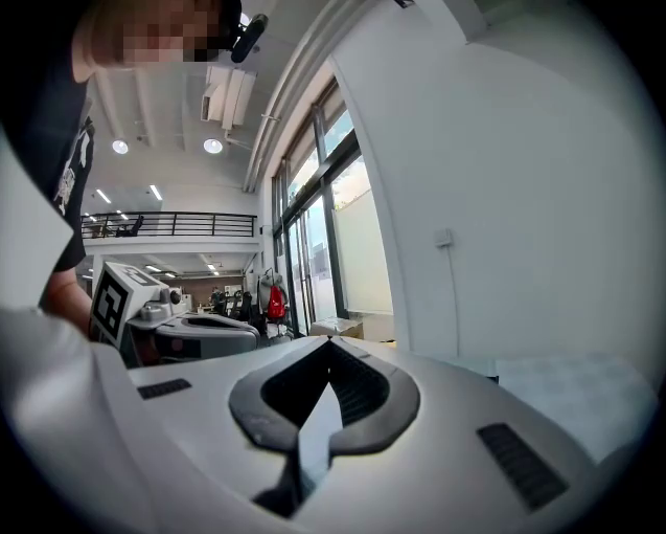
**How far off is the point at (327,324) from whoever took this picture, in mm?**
Roughly 1465 mm

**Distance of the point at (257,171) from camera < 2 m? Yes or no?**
No

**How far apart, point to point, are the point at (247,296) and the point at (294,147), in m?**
Roughly 4.130 m

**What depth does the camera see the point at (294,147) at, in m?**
Roughly 3.291 m

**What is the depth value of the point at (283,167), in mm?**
Roughly 3643 mm

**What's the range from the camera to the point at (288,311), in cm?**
Roughly 323.4 cm

